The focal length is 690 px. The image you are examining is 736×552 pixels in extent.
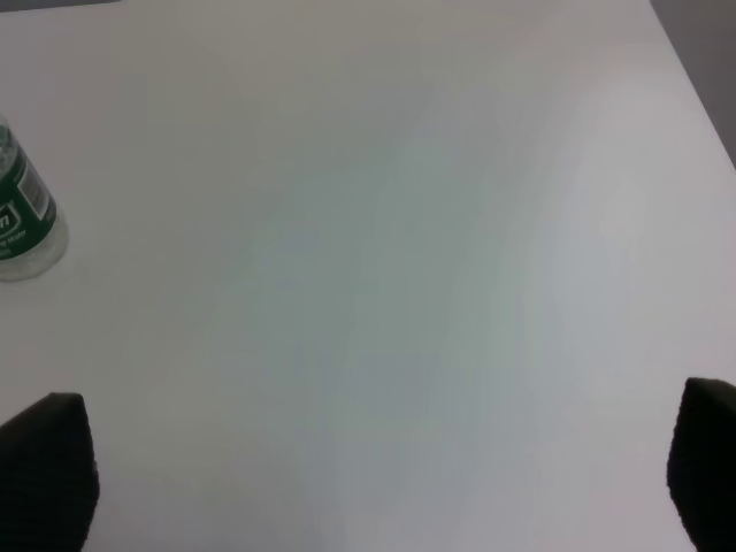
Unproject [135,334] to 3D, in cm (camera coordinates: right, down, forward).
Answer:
(-13.5, 3.2, 40.8)

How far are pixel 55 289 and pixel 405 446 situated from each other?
23.5 cm

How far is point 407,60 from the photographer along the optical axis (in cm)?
55.3

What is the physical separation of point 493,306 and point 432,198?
9.3 cm

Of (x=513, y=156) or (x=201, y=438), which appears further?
(x=513, y=156)

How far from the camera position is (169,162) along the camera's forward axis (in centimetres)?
48.9

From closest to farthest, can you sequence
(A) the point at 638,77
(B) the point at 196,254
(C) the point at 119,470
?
(C) the point at 119,470
(B) the point at 196,254
(A) the point at 638,77

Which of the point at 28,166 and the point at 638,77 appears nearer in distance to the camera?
the point at 28,166

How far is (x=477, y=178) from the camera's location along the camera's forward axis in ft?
1.568

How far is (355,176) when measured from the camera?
480mm

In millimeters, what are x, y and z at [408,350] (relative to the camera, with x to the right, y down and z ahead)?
(25, 40, 398)

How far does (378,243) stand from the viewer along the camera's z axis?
1.461ft

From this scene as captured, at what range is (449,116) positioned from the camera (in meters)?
0.514

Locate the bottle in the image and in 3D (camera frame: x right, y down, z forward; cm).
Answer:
[23,219], at (-19.0, -3.4, 38.9)

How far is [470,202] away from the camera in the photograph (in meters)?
0.465

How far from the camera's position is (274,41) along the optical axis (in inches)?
22.29

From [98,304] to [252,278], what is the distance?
9.2 cm

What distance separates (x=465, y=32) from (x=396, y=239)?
0.226 m
